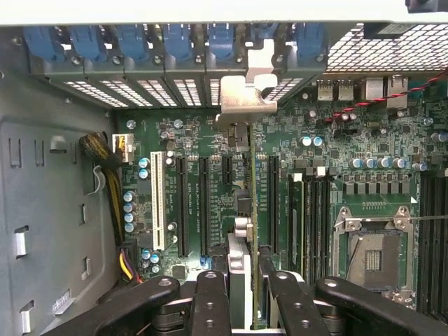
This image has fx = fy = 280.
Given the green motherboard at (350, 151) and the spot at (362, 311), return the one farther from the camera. the green motherboard at (350, 151)
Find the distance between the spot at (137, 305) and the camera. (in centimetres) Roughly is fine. about 9 centimetres
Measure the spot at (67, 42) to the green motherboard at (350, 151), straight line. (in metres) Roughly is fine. about 0.23 metres
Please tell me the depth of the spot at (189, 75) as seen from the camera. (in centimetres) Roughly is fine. about 14 centimetres
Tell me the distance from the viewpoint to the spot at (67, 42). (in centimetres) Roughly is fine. about 13 centimetres
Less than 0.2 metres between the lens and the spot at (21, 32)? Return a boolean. true
